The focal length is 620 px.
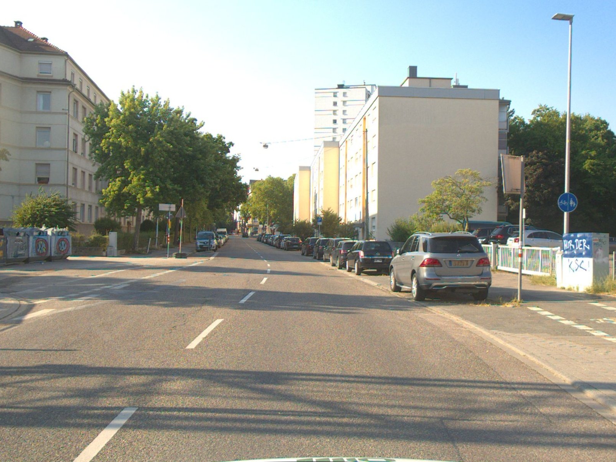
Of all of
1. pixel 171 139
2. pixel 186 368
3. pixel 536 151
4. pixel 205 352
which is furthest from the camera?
pixel 536 151

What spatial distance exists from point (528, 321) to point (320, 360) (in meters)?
6.16

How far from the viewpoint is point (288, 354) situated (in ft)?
26.3

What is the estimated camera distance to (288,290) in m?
18.4

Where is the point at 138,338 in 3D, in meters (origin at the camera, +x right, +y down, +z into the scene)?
(-2.52, 1.53, 9.29)

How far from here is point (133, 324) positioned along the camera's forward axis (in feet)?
35.4

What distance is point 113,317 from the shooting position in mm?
11566

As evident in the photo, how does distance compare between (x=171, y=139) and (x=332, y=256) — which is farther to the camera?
(x=171, y=139)

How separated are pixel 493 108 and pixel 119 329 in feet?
195

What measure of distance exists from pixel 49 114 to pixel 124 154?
16335mm

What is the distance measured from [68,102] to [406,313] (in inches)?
1924

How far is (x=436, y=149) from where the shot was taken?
63225 millimetres

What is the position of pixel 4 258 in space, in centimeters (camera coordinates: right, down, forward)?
(-1380, 120, 2839)

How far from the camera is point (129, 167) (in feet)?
137

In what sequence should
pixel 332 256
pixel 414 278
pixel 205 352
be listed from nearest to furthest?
pixel 205 352 → pixel 414 278 → pixel 332 256

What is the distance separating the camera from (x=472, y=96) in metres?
63.3

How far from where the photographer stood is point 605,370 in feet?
24.0

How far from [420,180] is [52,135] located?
3502 cm

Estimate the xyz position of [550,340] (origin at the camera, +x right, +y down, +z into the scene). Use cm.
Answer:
(385, 166, 984)

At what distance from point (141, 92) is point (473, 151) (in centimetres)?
3538

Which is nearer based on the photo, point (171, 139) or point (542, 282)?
point (542, 282)

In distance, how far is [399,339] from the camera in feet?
31.9

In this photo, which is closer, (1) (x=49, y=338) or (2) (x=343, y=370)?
(2) (x=343, y=370)
